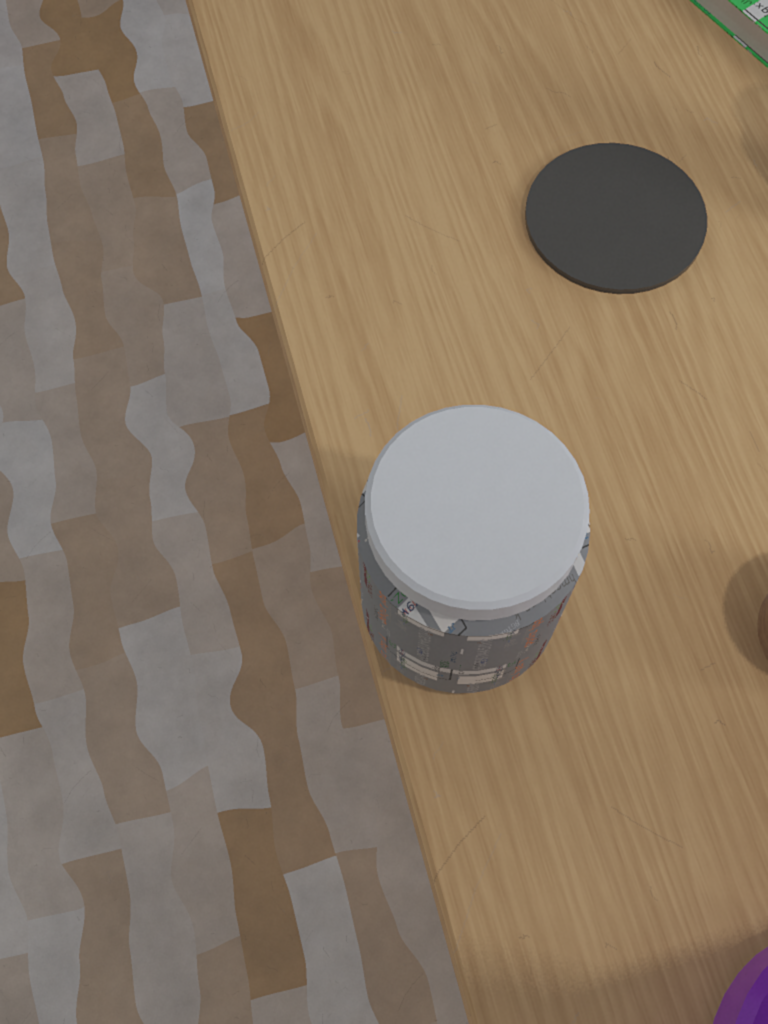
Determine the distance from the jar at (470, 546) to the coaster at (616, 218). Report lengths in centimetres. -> 24.5 cm.
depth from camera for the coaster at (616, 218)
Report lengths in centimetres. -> 52.9 cm.
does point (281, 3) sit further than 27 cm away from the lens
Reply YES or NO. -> YES.
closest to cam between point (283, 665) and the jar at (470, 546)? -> The jar at (470, 546).
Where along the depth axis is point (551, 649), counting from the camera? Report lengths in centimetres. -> 44.9 cm.
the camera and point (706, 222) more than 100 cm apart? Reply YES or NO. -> NO.
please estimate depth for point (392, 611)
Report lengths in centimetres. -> 37.7 cm.
